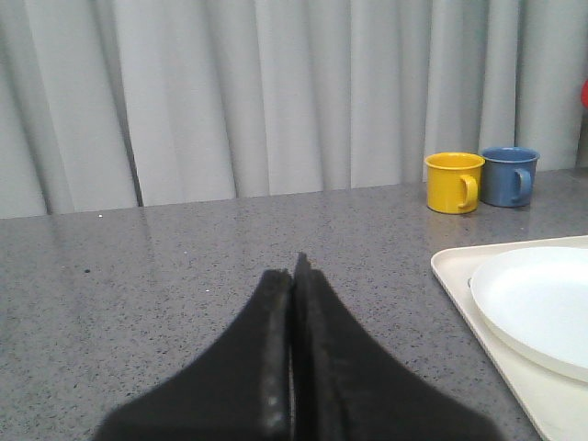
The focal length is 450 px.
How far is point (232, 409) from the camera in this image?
0.060 m

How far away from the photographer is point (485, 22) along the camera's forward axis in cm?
69.6

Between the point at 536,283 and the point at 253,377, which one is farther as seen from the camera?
the point at 536,283

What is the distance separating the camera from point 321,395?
72 millimetres

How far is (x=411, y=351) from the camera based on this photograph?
373mm

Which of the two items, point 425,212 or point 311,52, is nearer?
point 425,212

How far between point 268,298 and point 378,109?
0.650 metres

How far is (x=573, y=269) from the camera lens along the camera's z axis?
0.451m

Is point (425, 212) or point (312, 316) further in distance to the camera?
point (425, 212)

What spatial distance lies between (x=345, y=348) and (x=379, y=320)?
1.160 feet

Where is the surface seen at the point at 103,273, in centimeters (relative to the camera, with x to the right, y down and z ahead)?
(-22.9, 8.8, 54.3)

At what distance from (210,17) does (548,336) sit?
589mm

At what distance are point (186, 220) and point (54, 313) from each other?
9.65 inches

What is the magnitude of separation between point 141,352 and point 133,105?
0.417m

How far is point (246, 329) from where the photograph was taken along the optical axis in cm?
8.7

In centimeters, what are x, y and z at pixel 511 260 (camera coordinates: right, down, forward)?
(22.2, 6.2, 46.6)

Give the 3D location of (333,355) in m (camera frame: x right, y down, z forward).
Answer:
(0.006, 0.026, 0.077)

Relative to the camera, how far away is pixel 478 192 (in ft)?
2.108

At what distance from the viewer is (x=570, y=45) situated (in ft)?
2.259

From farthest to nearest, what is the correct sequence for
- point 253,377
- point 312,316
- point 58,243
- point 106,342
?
point 58,243 > point 106,342 > point 312,316 > point 253,377

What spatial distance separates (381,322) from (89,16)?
578 millimetres

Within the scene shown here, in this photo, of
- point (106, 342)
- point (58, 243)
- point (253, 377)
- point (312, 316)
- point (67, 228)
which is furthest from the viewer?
point (67, 228)

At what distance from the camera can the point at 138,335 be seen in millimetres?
421
